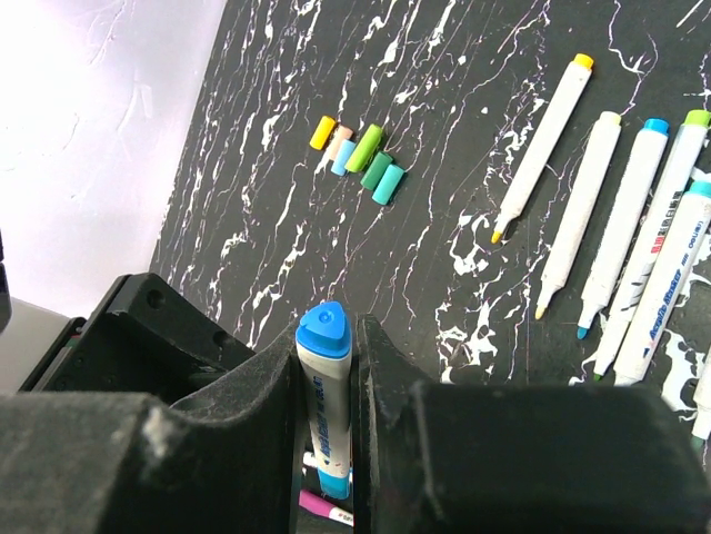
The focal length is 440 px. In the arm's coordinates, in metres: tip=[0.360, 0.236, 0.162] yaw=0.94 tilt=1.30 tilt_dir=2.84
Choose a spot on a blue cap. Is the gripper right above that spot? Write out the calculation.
Blue cap: at (324, 328)
Where the gripper would land: (528, 347)
Gap right in the picture ≈ 0.030 m (measured in the arm's xy plane; from this camera angle, the point appears left of the landing spot)
Gap up in the picture ≈ -0.009 m (measured in the arm's xy plane; from this camera angle, the point appears above the landing spot)
Picture right, in the arm's axes = (cos(yaw), sin(yaw)) = (cos(0.94), sin(0.94)) = (0.590, 0.808)
Picture up, in the arm's axes = (-sin(yaw), cos(yaw)) = (-0.808, 0.590)
Move = gap right × picture right + gap up × picture up = 0.030 × (0.590, 0.808) + (-0.009) × (-0.808, 0.590) = (0.025, 0.019) m
Target = tip + move = (0.360, 0.236) + (0.025, 0.019) = (0.385, 0.255) m
Length of the move = √(0.025² + 0.019²) = 0.031 m
Lined up (within 0.02 m)? 0.031 ≥ 0.02, so no
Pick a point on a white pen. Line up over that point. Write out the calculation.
White pen: at (576, 77)
Where the gripper would land: (528, 347)
Gap right in the picture ≈ 0.050 m
Gap up in the picture ≈ 0.142 m
Picture right, in the arm's axes = (cos(yaw), sin(yaw)) = (cos(0.94), sin(0.94)) = (0.590, 0.808)
Picture up, in the arm's axes = (-sin(yaw), cos(yaw)) = (-0.808, 0.590)
Move = gap right × picture right + gap up × picture up = 0.050 × (0.590, 0.808) + 0.142 × (-0.808, 0.590) = (-0.085, 0.124) m
Target = tip + move = (0.360, 0.236) + (-0.085, 0.124) = (0.275, 0.360) m
Length of the move = √((-0.085)² + 0.124²) = 0.150 m
Lined up before moving (within 0.02 m)? 0.150 ≥ 0.02, so no
